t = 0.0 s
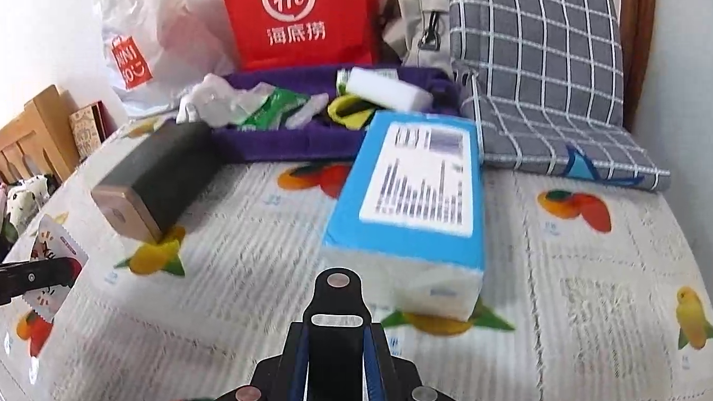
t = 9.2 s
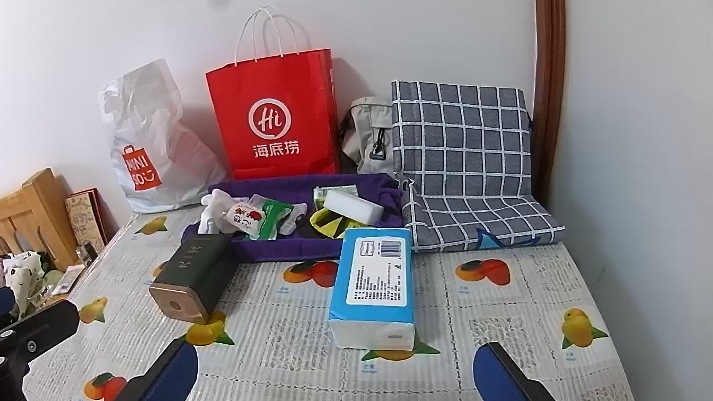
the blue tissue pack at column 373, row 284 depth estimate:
361 millimetres
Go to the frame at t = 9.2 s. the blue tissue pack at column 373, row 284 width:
89 millimetres
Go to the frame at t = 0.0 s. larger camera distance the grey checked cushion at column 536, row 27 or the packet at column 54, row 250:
The grey checked cushion
